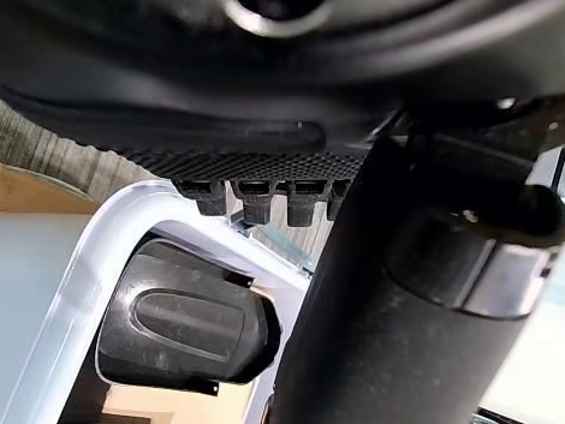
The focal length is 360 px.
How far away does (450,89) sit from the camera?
5.2 cm

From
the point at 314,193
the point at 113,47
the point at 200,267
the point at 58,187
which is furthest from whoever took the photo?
the point at 58,187

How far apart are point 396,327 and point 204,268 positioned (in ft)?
1.14

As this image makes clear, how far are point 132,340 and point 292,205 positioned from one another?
0.926ft

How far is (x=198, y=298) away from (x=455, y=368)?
14.23 inches

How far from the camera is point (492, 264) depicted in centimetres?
6.0

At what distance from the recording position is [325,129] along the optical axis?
0.06 m

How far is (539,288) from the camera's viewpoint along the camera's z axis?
0.206 ft

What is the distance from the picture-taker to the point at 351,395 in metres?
0.07

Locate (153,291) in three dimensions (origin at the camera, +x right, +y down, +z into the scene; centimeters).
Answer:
(-12.7, 7.9, 35.5)

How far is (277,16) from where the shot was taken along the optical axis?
0.05 metres

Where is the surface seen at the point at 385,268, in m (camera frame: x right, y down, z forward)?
(0.019, 0.011, 0.067)

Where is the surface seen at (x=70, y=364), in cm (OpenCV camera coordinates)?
(-15.1, 10.9, 25.1)

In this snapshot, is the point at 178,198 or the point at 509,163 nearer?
the point at 509,163

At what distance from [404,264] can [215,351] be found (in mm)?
416

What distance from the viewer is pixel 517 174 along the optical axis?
63 mm

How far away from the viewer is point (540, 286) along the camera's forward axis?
0.206 ft

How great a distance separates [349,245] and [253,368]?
47.4 centimetres

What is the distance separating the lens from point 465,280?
6.1cm

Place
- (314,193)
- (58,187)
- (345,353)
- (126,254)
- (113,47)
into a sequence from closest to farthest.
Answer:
(113,47)
(345,353)
(314,193)
(126,254)
(58,187)

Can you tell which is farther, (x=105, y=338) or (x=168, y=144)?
(x=105, y=338)

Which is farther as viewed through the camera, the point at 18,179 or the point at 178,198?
the point at 18,179

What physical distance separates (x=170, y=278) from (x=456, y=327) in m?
0.34
